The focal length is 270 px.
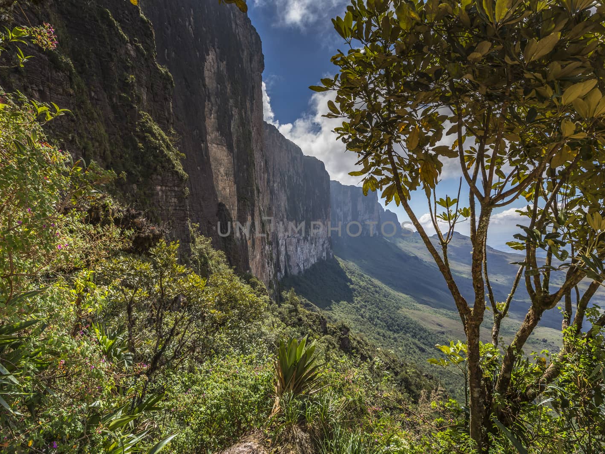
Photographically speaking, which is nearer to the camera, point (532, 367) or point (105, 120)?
point (532, 367)

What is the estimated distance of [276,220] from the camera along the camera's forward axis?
5478cm

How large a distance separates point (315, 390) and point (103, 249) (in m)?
3.19

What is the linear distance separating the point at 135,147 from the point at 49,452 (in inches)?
593

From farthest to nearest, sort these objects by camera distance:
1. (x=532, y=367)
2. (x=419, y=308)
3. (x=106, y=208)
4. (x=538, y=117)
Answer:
(x=419, y=308)
(x=106, y=208)
(x=532, y=367)
(x=538, y=117)

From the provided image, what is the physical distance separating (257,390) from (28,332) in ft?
7.15

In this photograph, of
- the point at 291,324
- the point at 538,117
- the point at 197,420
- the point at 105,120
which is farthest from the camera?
the point at 291,324

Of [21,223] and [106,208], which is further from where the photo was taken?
[106,208]

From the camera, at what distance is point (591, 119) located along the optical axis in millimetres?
902

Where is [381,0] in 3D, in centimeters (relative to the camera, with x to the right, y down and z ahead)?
(41, -116, 135)

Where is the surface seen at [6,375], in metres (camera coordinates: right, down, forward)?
(-1.46, 0.73, 1.39)

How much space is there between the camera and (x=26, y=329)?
1.83 m

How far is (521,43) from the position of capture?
1.09 metres

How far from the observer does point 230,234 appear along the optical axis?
2555cm

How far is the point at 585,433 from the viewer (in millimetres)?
1293

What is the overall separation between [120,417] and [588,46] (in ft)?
13.3

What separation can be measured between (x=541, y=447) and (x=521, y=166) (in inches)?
65.7

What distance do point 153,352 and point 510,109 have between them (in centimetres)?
670

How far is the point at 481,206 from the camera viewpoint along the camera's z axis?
4.67 feet

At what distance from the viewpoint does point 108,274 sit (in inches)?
196

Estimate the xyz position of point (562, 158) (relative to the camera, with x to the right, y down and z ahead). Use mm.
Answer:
(1216, -320, 1195)

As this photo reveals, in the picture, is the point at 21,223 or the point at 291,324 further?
the point at 291,324

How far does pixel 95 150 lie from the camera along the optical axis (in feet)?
38.5
